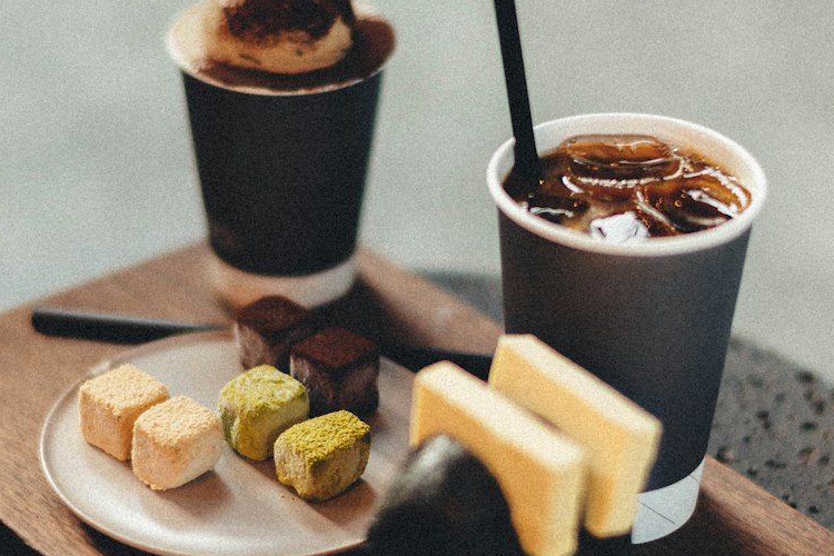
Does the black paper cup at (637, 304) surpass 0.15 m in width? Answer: No.
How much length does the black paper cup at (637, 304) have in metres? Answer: About 0.135 m.
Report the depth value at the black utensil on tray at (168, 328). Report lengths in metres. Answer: About 0.916 m.
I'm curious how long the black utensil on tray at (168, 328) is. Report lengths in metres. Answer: About 0.176 m.
